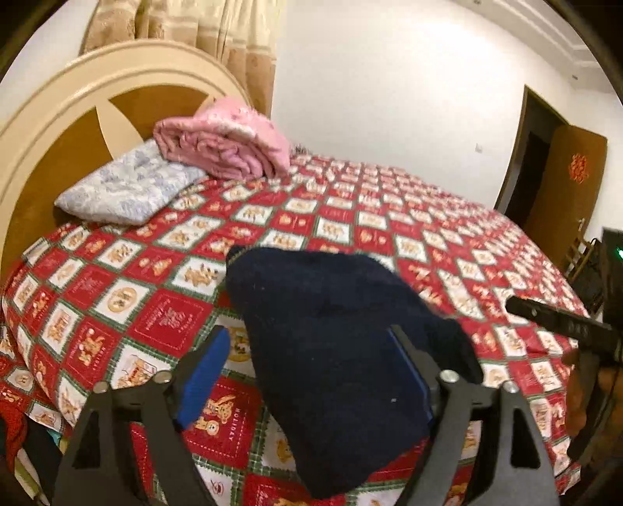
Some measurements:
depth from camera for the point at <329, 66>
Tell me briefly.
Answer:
Looks like 156.9 centimetres.
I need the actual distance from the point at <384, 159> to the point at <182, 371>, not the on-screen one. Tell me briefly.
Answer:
I'd say 232.8 centimetres.
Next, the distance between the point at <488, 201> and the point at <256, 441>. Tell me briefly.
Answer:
Best guess: 283.5 centimetres.
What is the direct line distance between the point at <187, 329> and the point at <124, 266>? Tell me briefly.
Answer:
Around 19.1 centimetres.
